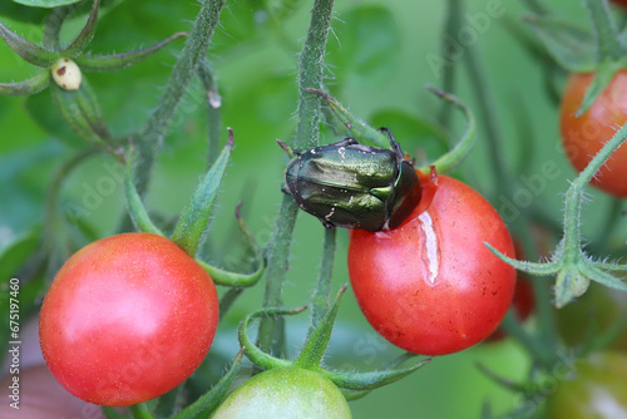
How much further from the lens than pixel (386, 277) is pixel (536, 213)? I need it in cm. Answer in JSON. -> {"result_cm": 8.3}
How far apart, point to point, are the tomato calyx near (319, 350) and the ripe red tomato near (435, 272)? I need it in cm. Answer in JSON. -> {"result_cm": 2.1}
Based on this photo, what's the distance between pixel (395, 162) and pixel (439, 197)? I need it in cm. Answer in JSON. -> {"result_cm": 1.0}
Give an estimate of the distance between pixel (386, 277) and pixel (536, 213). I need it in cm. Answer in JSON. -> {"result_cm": 9.2}
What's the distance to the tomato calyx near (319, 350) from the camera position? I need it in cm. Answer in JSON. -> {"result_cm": 17.0}
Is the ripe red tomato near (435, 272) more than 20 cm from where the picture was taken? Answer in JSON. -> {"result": false}
